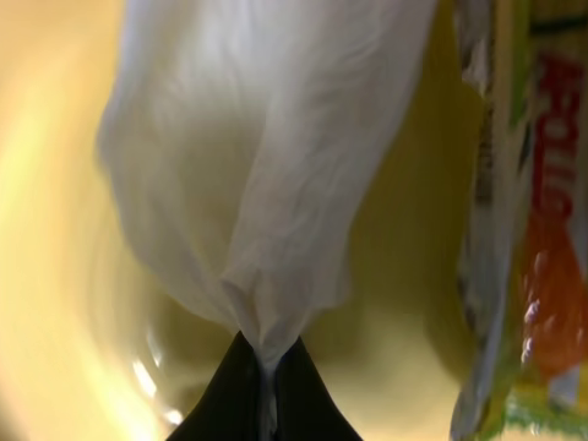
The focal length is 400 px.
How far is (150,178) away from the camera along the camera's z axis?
0.309 ft

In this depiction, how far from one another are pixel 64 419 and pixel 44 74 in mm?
89

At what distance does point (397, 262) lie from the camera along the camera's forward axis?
10.5 cm

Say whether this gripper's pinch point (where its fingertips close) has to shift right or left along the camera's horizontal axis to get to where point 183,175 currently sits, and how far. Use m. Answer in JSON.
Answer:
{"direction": "left", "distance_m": 0.019}

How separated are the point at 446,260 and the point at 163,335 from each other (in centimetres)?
7.5

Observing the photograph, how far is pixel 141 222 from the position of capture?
0.316 feet

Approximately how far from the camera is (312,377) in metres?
0.073

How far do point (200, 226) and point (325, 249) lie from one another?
1.24 inches

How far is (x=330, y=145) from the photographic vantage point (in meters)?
0.096

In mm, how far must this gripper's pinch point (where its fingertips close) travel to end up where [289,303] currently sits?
16

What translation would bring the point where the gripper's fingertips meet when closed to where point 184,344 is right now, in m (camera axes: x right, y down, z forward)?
(-0.021, -0.002, 0.007)

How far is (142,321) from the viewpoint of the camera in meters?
0.101

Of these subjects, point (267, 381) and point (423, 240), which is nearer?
point (267, 381)

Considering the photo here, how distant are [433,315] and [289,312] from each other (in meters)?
0.038

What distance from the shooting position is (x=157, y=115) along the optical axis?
0.092m

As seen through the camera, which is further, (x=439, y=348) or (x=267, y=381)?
(x=439, y=348)

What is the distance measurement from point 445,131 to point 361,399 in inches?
2.83

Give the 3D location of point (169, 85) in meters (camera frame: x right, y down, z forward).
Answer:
(-0.029, -0.032, 0.092)

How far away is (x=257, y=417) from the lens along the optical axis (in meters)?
0.066

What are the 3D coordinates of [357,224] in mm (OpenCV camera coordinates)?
(16, 1, 102)

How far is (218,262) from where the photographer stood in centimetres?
9.7

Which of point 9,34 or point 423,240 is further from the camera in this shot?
point 423,240

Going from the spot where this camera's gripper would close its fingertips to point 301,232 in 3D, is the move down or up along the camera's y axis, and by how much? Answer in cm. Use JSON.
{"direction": "up", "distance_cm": 3.2}

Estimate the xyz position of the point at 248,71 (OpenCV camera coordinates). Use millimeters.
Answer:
(-11, -35, 94)
